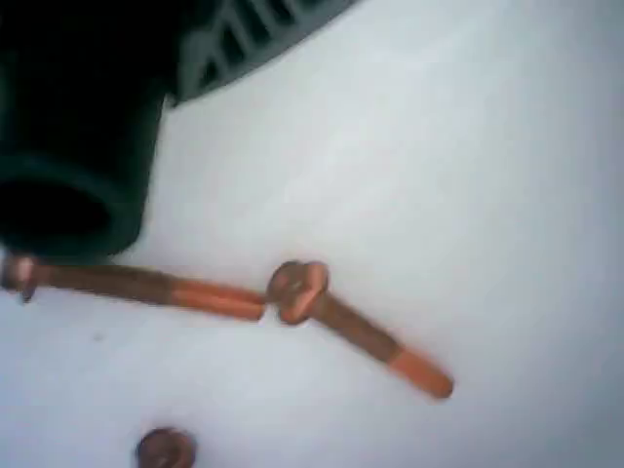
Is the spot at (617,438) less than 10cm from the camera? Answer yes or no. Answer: no
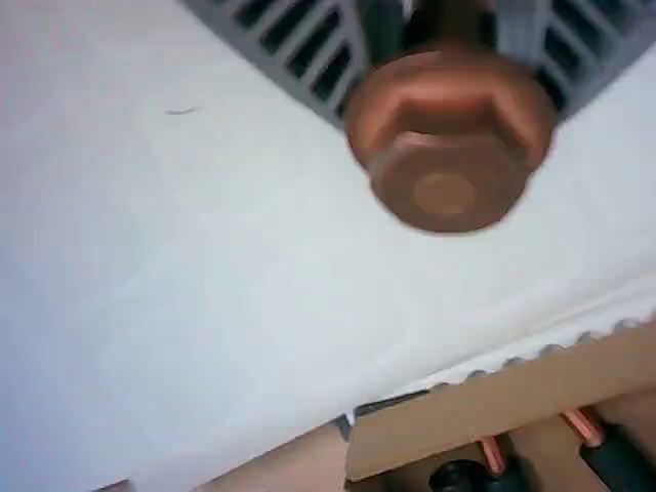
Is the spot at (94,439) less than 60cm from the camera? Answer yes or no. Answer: yes
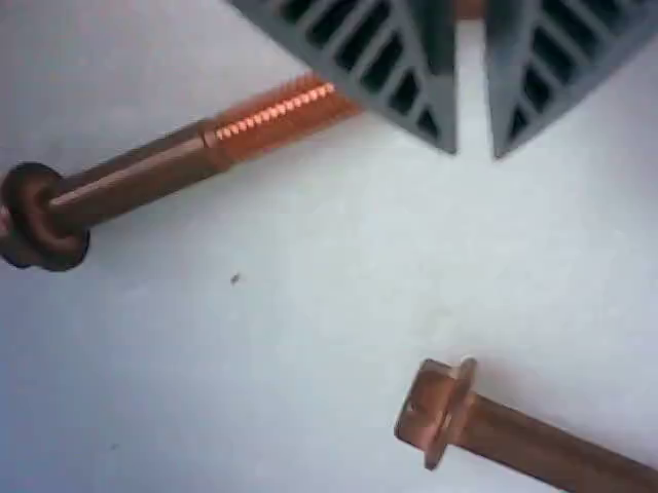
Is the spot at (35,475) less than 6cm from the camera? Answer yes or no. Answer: no
